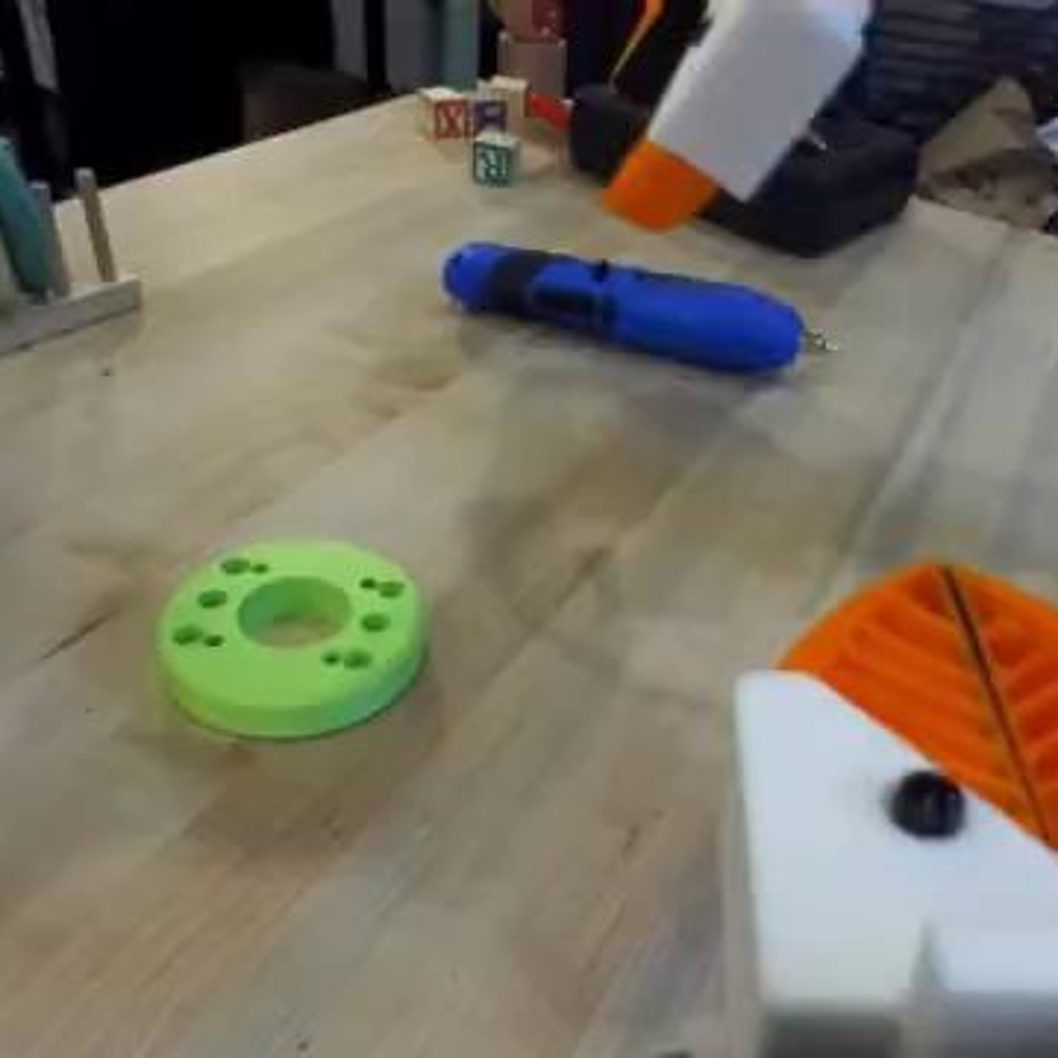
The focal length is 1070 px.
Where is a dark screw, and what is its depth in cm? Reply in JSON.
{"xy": [927, 797], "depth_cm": 11.0}
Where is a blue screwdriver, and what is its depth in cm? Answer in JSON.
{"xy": [692, 321], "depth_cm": 58.7}
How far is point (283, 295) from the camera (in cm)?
61.4
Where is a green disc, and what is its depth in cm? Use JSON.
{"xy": [295, 633], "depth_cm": 39.0}
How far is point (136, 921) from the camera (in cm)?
29.8
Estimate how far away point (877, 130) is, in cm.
81.3
